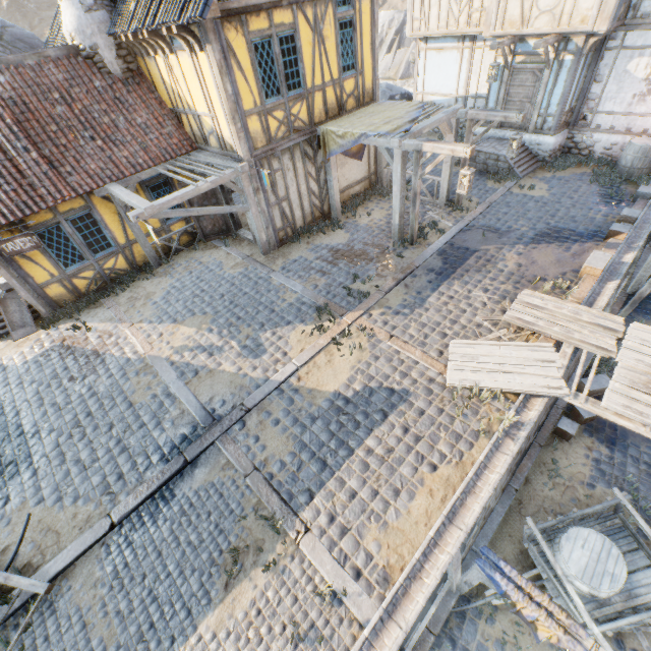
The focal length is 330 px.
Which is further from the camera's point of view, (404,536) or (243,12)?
(243,12)

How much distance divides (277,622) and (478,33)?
19577 millimetres

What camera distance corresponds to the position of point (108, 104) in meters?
9.62

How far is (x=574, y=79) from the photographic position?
11.2 meters

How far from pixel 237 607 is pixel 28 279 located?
32.8 feet

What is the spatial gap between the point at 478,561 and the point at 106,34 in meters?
14.9

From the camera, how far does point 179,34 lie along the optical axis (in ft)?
24.5

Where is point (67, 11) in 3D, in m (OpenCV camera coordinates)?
(-6.99, -8.51, 8.83)

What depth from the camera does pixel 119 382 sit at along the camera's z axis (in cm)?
783

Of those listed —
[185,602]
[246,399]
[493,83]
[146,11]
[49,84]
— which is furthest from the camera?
[493,83]

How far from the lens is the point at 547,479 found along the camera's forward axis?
8.12 metres

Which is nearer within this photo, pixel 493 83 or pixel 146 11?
pixel 146 11

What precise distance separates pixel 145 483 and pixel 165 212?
6.18 meters

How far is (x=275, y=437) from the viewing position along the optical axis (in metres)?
6.31

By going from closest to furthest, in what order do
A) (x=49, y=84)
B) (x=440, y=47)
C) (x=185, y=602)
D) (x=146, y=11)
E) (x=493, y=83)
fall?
(x=185, y=602), (x=146, y=11), (x=49, y=84), (x=493, y=83), (x=440, y=47)

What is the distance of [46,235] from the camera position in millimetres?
9070

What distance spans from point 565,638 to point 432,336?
16.7 ft

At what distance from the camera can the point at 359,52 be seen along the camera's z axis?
32.9ft

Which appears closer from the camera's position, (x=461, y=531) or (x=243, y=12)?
(x=461, y=531)

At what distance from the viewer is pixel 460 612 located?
21.8 feet

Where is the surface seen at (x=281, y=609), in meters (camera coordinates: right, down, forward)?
(-0.62, 3.96, 4.53)

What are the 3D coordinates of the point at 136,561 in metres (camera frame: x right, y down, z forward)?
(-3.00, 3.75, 5.17)

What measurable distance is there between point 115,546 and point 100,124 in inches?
425
